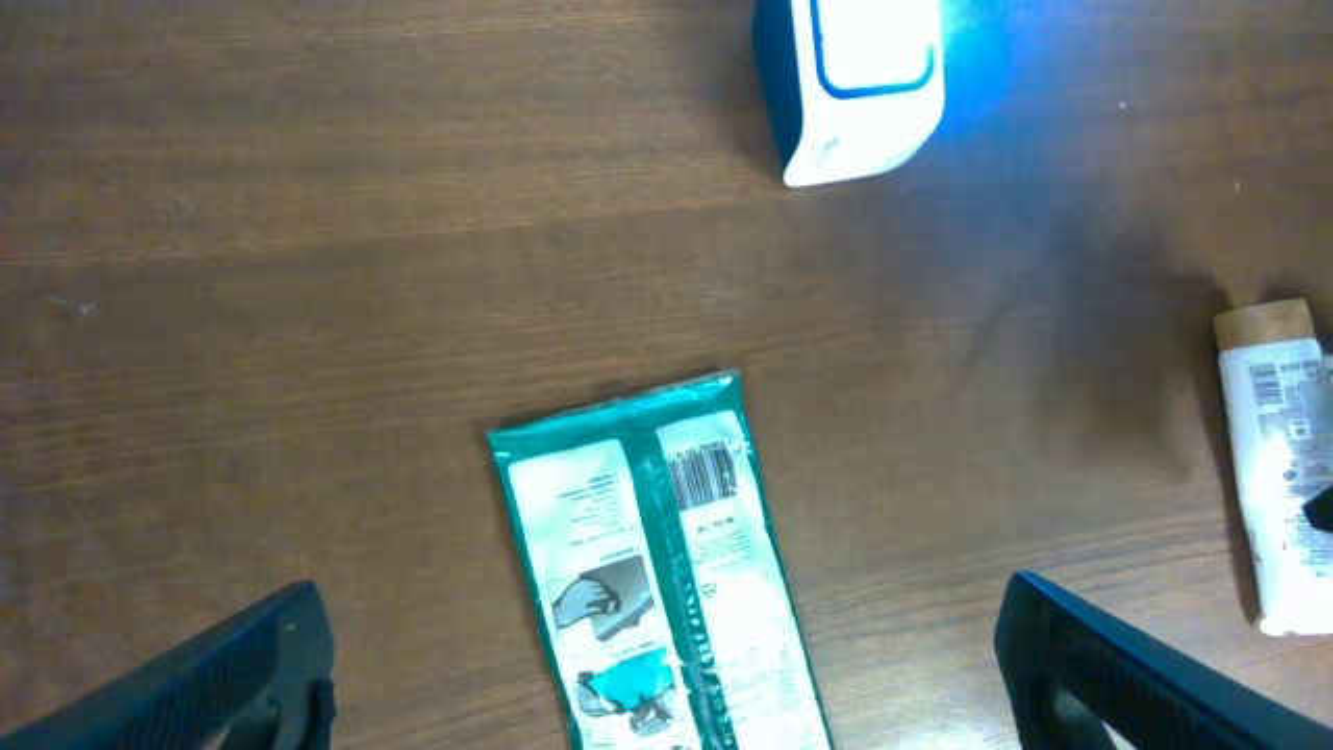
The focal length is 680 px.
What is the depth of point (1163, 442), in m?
0.453
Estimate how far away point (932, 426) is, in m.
0.419
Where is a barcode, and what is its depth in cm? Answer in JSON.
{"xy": [700, 465], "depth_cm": 37.1}
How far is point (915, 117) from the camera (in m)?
0.383
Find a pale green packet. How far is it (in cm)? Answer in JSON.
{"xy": [632, 480], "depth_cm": 36.1}
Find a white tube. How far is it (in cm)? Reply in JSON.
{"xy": [1275, 371], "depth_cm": 43.1}
